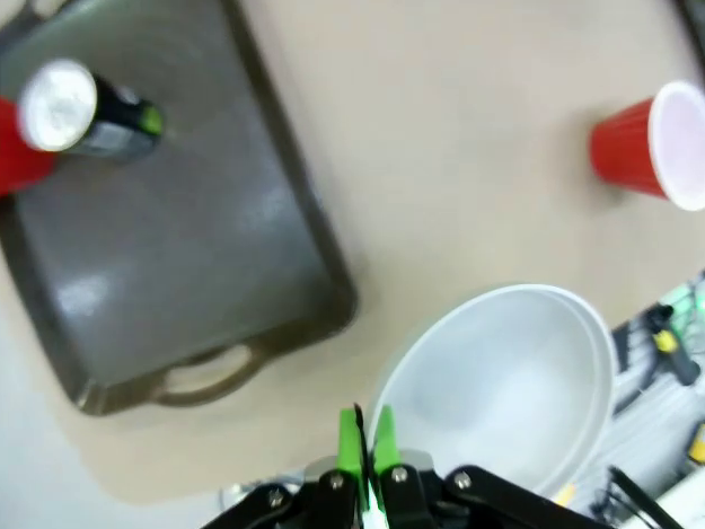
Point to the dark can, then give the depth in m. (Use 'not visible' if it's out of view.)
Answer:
(86, 108), 0.184 metres
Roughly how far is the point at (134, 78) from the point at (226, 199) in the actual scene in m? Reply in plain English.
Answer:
The real-world distance between the point at (134, 78) and the point at (226, 199) is approximately 0.121 metres.
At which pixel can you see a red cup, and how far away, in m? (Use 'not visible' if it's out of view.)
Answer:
(7, 143), 0.207 metres
